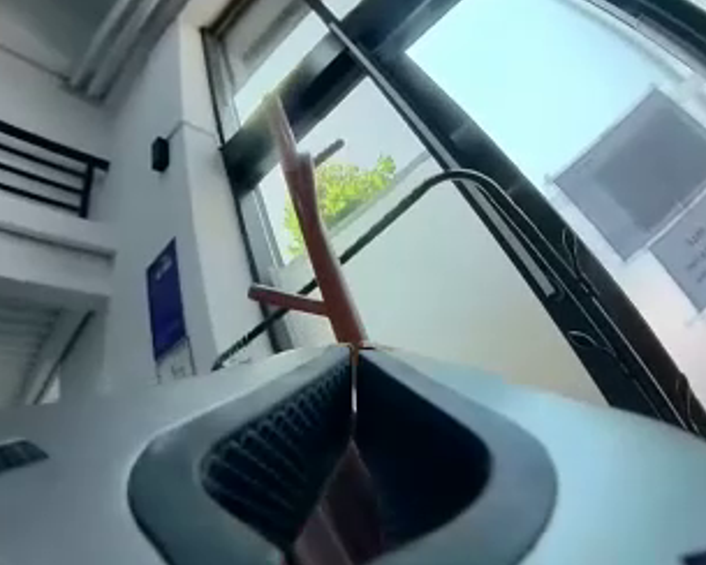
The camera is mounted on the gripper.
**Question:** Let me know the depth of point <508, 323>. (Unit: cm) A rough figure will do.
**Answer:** It's roughly 101 centimetres from the lens.

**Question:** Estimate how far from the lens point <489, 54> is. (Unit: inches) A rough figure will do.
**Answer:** Close to 41 inches.

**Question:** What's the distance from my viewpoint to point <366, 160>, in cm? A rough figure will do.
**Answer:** Around 145 centimetres.

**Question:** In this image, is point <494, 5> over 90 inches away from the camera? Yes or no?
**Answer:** no

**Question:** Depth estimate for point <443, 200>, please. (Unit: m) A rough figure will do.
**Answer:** About 1.18 metres from the camera.

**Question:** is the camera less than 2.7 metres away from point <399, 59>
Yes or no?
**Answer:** yes

